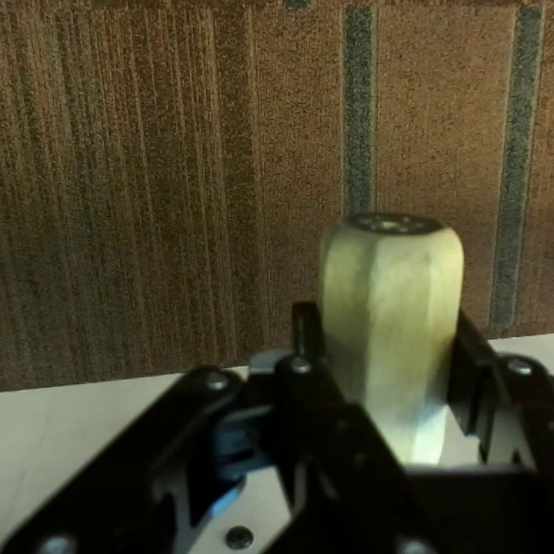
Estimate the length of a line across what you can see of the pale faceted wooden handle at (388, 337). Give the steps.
Real size ~ 3.4 cm
Edges: (323, 332), (453, 342)
Size in pixels = sqrt((453 - 323)**2 + (342 - 332)**2) = 130 px
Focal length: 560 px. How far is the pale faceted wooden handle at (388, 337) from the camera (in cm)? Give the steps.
Distance from the camera = focal length * real size / size in pixels = 560 * 3.4 / 130 = 14.6 cm
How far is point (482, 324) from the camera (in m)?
1.179
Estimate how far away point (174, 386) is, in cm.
11.5
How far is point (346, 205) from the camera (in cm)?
101.6
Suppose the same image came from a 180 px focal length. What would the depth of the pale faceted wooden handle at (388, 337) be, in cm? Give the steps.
Distance from the camera = focal length * real size / size in pixels = 180 * 3.4 / 130 = 4.7 cm
